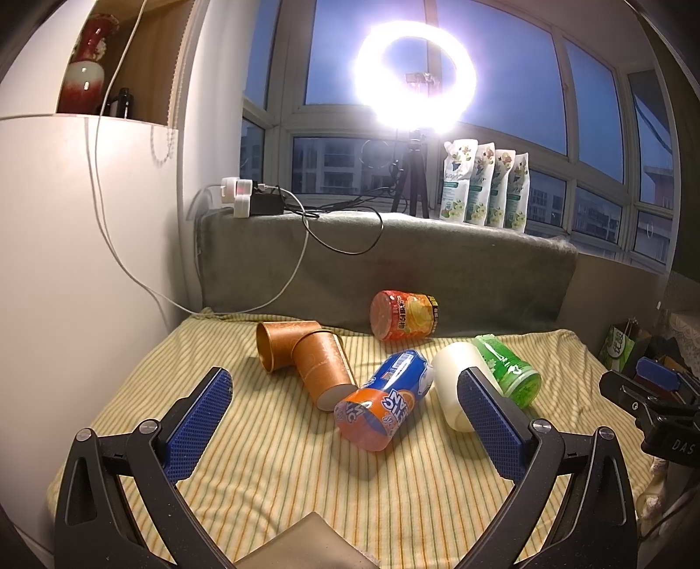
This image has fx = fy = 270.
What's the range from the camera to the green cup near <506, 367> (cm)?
Roughly 28.4 centimeters

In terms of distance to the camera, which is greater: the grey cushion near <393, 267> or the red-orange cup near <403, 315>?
The grey cushion

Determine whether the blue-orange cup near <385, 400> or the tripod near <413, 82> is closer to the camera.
The blue-orange cup

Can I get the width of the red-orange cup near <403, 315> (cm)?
Roughly 7.7 centimeters

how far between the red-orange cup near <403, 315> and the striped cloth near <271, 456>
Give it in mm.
Roughly 275 millimeters

